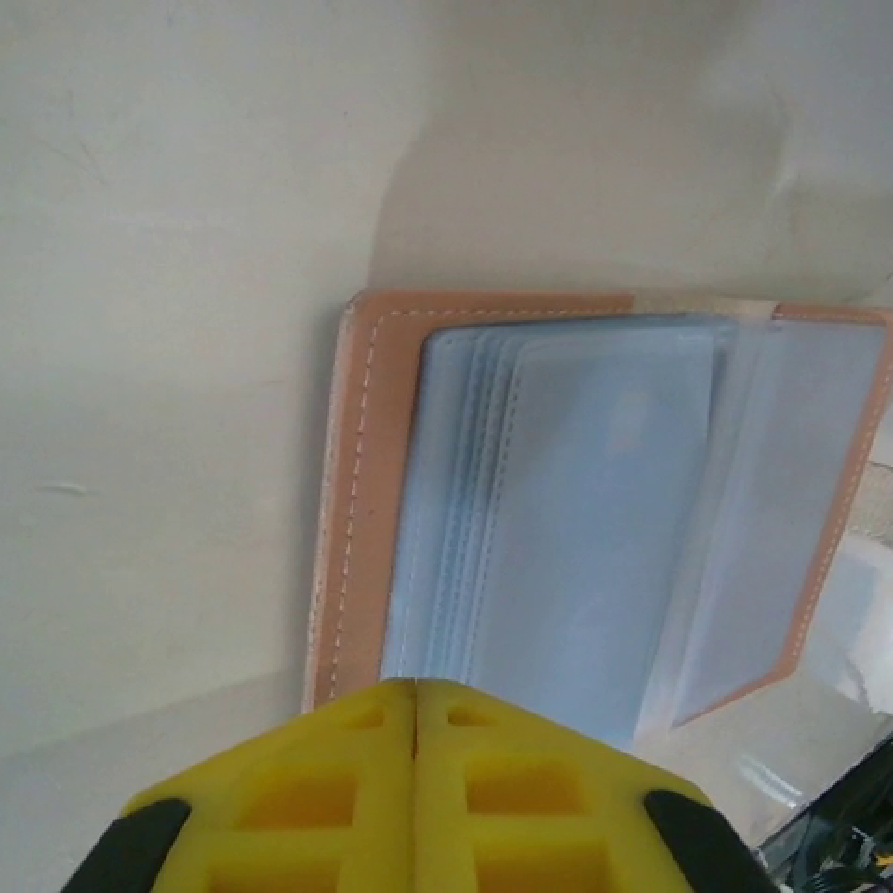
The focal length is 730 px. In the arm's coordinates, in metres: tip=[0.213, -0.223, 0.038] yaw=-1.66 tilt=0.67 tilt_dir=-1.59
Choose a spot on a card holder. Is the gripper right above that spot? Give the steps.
Card holder: pixel (586, 529)
Where the gripper would land: (353, 660)
Error right in the picture ≈ 0.042 m
Error up in the picture ≈ 0.009 m
Picture right, in the arm's axes = (cos(yaw), sin(yaw)) = (cos(-1.66), sin(-1.66)) = (-0.089, -0.996)
Picture up, in the arm's axes = (-sin(yaw), cos(yaw)) = (0.996, -0.089)
Move = error right × picture right + error up × picture up = 0.042 × (-0.089, -0.996) + 0.009 × (0.996, -0.089) = (0.005, -0.043) m
Target = tip + move = (0.213, -0.223) + (0.005, -0.043) = (0.218, -0.266) m
Distance to move = √(0.005² + (-0.043)²) = 0.043 m
Lined up (within 0.02 m)? 0.043 ≥ 0.02, so no
